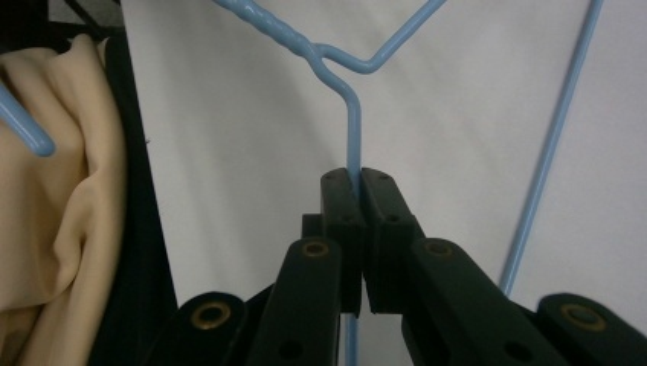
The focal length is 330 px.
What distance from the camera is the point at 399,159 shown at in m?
0.171

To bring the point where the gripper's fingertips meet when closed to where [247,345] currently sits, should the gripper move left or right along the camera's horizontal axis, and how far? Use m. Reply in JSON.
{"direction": "left", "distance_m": 0.022}

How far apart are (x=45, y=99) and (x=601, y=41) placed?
42.4cm

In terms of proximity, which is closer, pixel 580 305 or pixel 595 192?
pixel 580 305

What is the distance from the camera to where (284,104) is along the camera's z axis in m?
0.200

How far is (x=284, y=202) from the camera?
185 millimetres

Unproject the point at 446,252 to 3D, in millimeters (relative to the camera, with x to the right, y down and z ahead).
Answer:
(27, 15, 72)

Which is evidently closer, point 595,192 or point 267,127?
point 595,192

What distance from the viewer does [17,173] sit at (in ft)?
0.820

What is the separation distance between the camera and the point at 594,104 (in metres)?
0.150

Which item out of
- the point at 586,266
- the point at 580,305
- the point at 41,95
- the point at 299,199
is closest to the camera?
the point at 580,305

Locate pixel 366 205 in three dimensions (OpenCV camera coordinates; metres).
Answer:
(0.012, 0.006, 0.091)

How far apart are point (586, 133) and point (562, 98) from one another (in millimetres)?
20

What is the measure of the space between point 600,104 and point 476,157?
0.057 metres

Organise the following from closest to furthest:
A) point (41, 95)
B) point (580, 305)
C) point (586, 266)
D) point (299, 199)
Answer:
point (580, 305) → point (586, 266) → point (299, 199) → point (41, 95)

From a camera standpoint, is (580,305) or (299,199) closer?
(580,305)

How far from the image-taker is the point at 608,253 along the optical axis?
135 mm

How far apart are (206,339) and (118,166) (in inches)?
10.76

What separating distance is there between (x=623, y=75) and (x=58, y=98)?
0.434m

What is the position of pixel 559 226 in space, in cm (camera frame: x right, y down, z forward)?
(10.3, 1.9, 14.3)

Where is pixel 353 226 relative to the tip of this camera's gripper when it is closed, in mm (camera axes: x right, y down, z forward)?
(-2, 4, -34)

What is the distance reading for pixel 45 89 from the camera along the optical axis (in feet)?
1.048

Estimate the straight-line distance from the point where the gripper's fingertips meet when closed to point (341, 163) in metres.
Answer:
0.070

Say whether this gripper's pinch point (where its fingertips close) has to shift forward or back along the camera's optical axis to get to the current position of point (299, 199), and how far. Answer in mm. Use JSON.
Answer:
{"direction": "forward", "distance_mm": 70}

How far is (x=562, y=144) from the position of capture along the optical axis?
15.0 cm

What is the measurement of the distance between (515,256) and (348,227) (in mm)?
106

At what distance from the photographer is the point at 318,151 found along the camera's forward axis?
18.6cm
